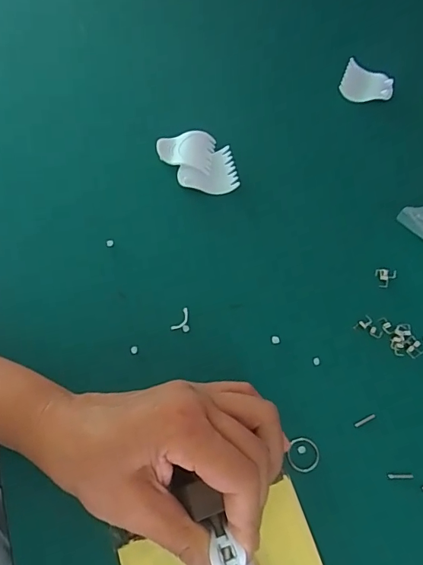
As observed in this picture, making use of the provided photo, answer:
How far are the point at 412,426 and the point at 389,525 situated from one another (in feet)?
0.212

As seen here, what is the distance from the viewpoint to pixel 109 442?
22.9cm

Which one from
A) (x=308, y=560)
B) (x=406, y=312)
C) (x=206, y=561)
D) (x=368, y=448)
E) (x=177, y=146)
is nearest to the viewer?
(x=206, y=561)

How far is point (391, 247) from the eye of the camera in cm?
35.5

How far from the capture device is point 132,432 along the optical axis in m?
0.226

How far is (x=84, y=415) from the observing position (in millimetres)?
245

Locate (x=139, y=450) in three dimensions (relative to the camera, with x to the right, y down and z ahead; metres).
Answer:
(-0.035, 0.082, 0.222)

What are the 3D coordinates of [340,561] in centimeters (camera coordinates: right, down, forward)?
(7.9, 17.0, 27.6)

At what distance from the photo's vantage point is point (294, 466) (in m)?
0.291

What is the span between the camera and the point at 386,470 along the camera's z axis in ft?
0.960

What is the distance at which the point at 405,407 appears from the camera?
31.0cm

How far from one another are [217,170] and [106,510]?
0.842 ft

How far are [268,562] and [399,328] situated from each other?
17.8cm

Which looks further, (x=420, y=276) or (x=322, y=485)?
(x=420, y=276)

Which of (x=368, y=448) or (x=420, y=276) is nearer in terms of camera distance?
(x=368, y=448)

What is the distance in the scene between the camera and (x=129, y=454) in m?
0.223

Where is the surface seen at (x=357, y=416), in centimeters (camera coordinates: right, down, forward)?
(9.9, 9.0, 30.5)

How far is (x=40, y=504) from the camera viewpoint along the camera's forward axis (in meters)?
0.266

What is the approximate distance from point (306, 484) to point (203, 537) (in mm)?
91

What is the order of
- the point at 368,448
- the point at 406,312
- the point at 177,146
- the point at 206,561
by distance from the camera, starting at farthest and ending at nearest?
1. the point at 177,146
2. the point at 406,312
3. the point at 368,448
4. the point at 206,561

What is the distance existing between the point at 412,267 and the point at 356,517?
18.2 cm

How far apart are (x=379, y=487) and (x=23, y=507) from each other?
0.219 m

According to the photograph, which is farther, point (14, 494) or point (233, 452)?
point (14, 494)
